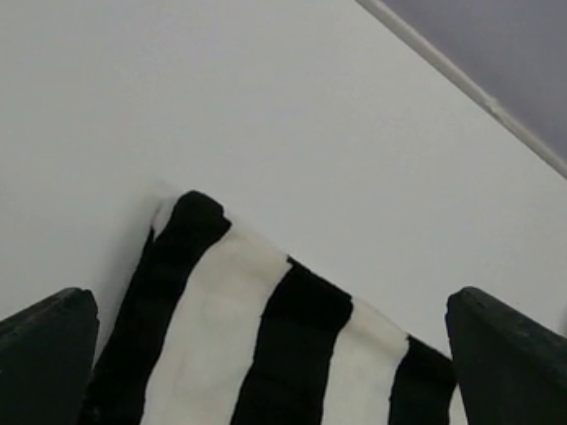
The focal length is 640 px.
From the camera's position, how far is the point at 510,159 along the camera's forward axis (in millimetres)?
661

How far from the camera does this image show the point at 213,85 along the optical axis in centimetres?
44.0

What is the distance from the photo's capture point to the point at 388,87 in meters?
0.569

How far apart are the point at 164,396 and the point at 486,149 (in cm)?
43.4

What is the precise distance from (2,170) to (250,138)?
6.68 inches

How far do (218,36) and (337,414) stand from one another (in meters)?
0.272

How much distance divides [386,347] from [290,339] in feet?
0.262

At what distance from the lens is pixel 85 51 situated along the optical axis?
0.387 meters

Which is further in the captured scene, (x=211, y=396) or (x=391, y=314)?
(x=391, y=314)

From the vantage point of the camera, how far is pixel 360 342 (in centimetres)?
42.8

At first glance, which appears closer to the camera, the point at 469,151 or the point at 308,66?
the point at 308,66

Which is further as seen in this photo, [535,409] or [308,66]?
[308,66]

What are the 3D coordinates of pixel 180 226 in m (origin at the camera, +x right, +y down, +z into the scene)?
(-0.057, 0.008, 0.357)

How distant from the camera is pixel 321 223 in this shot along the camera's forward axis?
0.457 meters

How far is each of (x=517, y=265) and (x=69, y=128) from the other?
42.4 centimetres

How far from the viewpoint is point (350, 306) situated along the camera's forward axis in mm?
422

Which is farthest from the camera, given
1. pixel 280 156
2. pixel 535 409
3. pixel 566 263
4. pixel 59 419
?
pixel 566 263

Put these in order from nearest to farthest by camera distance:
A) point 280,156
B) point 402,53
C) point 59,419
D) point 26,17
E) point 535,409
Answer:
point 535,409 → point 59,419 → point 26,17 → point 280,156 → point 402,53

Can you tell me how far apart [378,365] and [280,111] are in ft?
0.636

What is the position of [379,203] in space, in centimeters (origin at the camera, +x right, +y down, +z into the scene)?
(7.6, -0.7, 50.5)

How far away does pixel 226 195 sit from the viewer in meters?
0.413

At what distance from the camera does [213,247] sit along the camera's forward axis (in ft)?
1.222

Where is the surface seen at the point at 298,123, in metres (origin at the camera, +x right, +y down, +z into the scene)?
(0.011, -0.066, 0.480)
